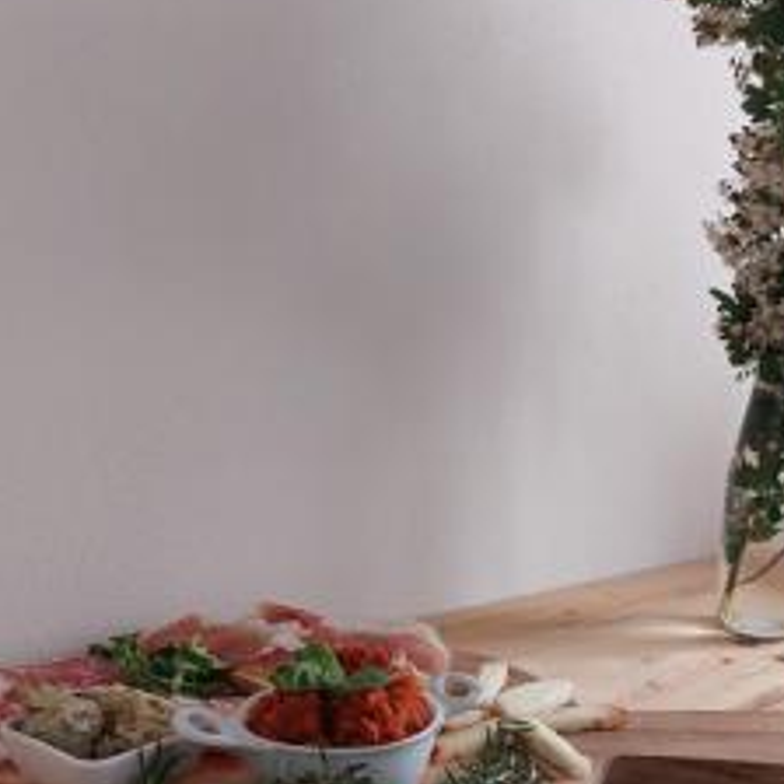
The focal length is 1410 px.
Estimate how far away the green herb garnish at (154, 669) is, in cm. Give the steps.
Edge pixels: (91, 656), (233, 672)
Physical size ≈ 10.2 cm
Apparent size = √((233 - 91)² + (672 - 656)²) = 143 px
Distance = focal length · physical size / apparent size = 1410 · 10.2 / 143 = 100.6 cm
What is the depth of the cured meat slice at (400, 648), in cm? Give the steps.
Edge pixels: (338, 628), (448, 670)
Physical size ≈ 9.0 cm
Apparent size = √((448 - 338)² + (670 - 628)²) = 118 px
Distance = focal length · physical size / apparent size = 1410 · 9.0 / 118 = 107.5 cm
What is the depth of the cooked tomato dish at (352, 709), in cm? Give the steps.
Edge pixels: (249, 706), (435, 705)
Physical size ≈ 11.4 cm
Apparent size = √((435 - 249)² + (706 - 705)²) = 186 px
Distance = focal length · physical size / apparent size = 1410 · 11.4 / 186 = 86.4 cm
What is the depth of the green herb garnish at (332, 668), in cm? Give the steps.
Edge pixels: (275, 666), (394, 671)
Physical size ≈ 7.4 cm
Apparent size = √((394 - 275)² + (671 - 666)²) = 119 px
Distance = focal length · physical size / apparent size = 1410 · 7.4 / 119 = 87.7 cm
